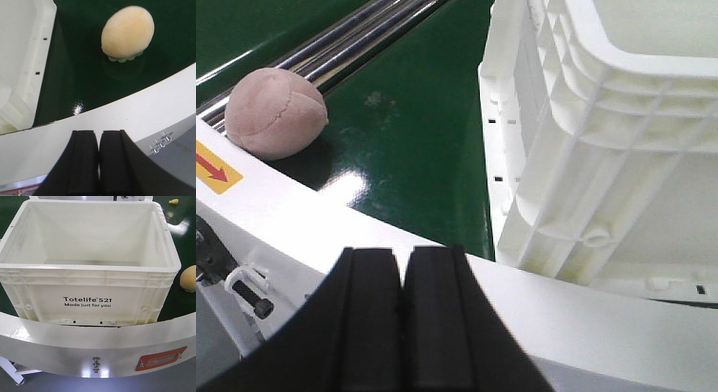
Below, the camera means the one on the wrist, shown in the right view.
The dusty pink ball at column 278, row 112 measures 8.1 centimetres across.
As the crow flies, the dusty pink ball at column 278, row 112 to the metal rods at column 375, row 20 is 26.1 centimetres.
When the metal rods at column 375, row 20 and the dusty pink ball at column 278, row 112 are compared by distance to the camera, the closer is the dusty pink ball.
